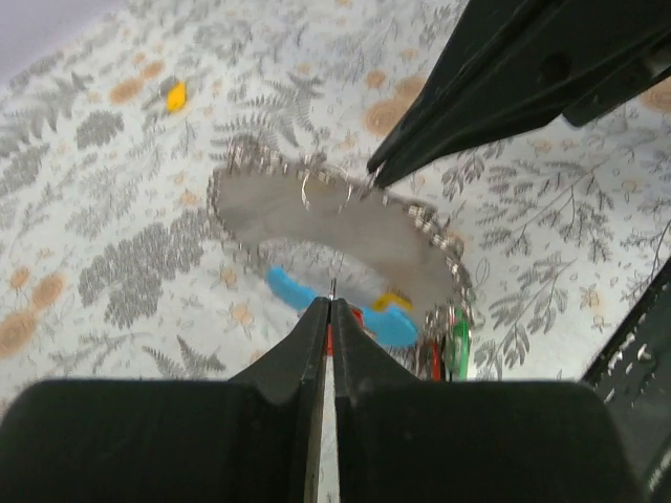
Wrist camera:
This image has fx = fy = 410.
Of the spot at (147, 75) and the spot at (494, 174), which sits deeper in the scene? the spot at (147, 75)
For the spot at (197, 141) and the spot at (268, 296), which is farther from the camera? That would be the spot at (197, 141).
What's the range from the camera to the spot at (117, 274) in mm? 337 millimeters, roughly.
Check whether the distance from the camera to the spot at (557, 402) is below 20 millimeters. Return a boolean. false
What's the distance to the spot at (138, 253) from the camera position in mm? Somewhere near 344 millimeters.
What distance separates the spot at (268, 296) from the spot at (494, 174) in mm? It comes to 195 millimeters.
